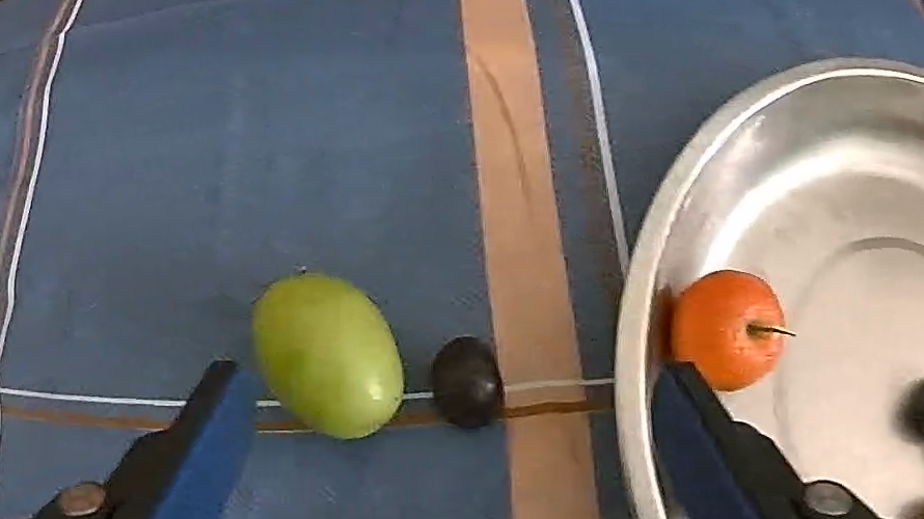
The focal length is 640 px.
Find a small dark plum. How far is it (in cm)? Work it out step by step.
Location: (467, 382)
Edge pixels: (431, 393), (500, 375)
Span in pixels = √((500 - 431)² + (393 - 375)²) = 71 px
Real span ≈ 2.1 cm
Depth = focal length × real span / span in pixels = 640 × 2.1 / 71 = 18.9 cm
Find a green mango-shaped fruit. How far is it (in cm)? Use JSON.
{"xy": [328, 369], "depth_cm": 16.7}
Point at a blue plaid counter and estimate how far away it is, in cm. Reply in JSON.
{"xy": [266, 113], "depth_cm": 24.0}
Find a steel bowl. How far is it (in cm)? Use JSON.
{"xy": [855, 156], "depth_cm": 21.3}
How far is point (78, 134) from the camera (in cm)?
24.5
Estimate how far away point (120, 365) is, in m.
0.200
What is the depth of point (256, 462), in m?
0.185
